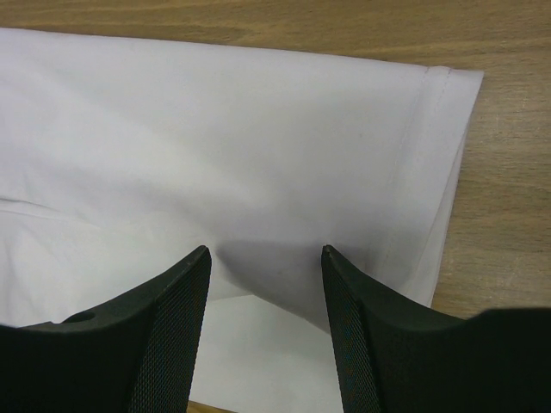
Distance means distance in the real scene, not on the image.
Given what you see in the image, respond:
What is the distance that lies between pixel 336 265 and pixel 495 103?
91 mm

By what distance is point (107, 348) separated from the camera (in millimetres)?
61

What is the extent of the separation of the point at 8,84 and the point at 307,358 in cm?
24.2

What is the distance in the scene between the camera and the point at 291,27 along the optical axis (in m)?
0.15

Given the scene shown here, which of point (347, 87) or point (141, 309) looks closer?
point (141, 309)

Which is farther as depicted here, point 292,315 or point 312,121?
point 292,315

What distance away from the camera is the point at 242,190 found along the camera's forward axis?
0.557 ft

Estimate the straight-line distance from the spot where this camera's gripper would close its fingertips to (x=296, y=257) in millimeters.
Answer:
22

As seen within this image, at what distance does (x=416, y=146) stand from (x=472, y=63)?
0.04 m

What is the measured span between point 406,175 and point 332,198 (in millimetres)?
33

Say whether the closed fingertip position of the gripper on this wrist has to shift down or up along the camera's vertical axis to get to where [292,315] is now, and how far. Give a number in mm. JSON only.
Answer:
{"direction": "down", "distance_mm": 36}

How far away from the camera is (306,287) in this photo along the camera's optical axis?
0.17 metres

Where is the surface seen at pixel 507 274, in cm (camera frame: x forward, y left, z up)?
(14.1, -9.7, -2.8)

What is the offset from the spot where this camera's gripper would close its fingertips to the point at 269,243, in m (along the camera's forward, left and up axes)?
(0.019, -0.002, 0.002)

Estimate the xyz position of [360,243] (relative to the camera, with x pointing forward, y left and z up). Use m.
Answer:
(0.153, -0.037, -0.016)

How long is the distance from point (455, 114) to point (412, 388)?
11.1cm

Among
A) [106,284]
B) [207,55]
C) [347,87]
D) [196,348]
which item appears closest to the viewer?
[196,348]

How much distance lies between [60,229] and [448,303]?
0.23 meters

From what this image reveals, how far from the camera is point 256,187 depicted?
16.7 cm

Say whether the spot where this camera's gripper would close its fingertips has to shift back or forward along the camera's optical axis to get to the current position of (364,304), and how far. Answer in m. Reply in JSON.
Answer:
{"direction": "back", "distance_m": 0.066}

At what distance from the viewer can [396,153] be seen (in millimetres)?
141

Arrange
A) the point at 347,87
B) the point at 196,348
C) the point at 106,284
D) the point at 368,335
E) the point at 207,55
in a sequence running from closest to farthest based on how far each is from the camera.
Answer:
the point at 368,335
the point at 196,348
the point at 347,87
the point at 207,55
the point at 106,284

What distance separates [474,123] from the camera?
135 millimetres

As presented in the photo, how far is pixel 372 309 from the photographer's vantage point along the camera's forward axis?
79mm

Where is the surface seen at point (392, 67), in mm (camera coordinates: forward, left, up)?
(139, -47, 58)

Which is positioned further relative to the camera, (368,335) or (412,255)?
(412,255)

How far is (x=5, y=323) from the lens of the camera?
0.24 m
